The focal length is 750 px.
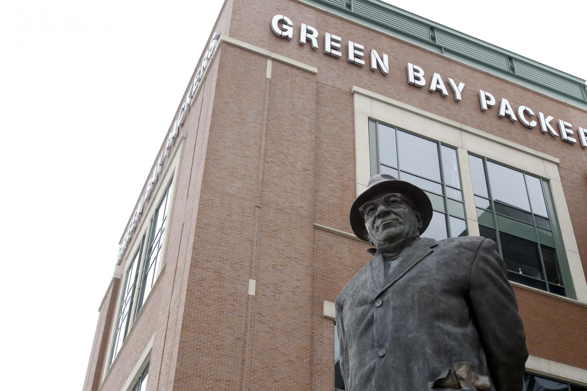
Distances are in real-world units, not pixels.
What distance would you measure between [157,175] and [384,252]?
22.6 meters

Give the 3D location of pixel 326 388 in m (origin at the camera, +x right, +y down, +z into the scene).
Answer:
(0.71, 4.14, 16.18)

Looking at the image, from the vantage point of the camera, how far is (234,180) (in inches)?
737

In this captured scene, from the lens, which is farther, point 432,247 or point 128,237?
point 128,237

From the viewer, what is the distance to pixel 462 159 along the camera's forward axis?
23.1m

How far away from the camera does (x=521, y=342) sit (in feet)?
16.6

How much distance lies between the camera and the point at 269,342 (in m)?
16.2

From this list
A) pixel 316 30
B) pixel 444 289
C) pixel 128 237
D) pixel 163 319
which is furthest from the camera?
pixel 128 237

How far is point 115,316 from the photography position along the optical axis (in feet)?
91.8

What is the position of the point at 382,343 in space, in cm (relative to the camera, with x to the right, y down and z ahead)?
(62, 103, 522)

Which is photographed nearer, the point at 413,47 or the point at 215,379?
the point at 215,379

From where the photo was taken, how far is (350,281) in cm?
614

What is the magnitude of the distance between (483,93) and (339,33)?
547cm

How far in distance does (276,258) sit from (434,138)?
7868 millimetres

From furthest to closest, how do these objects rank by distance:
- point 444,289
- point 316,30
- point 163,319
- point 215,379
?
point 316,30, point 163,319, point 215,379, point 444,289

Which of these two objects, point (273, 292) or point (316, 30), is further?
point (316, 30)

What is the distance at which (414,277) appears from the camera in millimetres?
5444

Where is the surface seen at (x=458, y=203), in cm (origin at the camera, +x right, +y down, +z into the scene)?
(482, 24, 2189)

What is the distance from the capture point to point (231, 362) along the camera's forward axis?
15.5 metres

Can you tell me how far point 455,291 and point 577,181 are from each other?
2181 centimetres

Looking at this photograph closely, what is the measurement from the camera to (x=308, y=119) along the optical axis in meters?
21.2

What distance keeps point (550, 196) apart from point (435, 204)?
5.14 metres

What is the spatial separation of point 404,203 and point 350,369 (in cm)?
149
